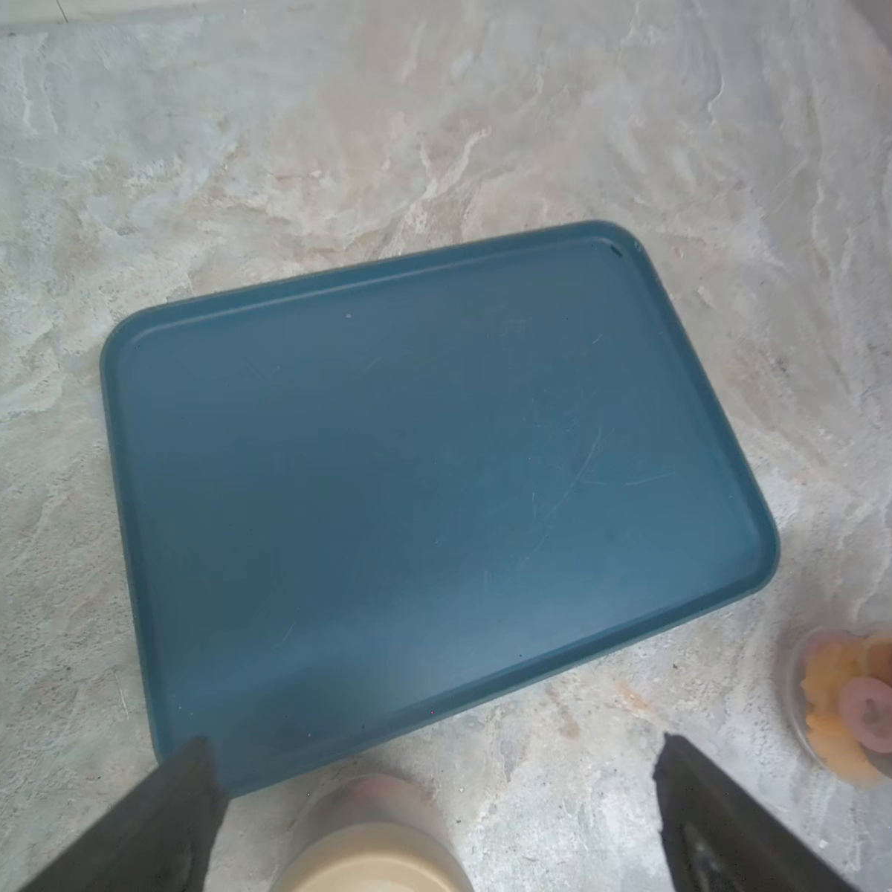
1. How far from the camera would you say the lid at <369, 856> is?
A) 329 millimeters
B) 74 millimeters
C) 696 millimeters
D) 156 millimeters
D) 156 millimeters
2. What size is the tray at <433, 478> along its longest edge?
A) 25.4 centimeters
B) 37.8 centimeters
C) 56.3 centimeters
B) 37.8 centimeters
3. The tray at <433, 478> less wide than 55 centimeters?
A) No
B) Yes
B) Yes
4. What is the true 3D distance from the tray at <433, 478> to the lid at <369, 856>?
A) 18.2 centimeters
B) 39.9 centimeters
A) 18.2 centimeters
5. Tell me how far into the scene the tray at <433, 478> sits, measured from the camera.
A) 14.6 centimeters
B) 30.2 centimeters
B) 30.2 centimeters
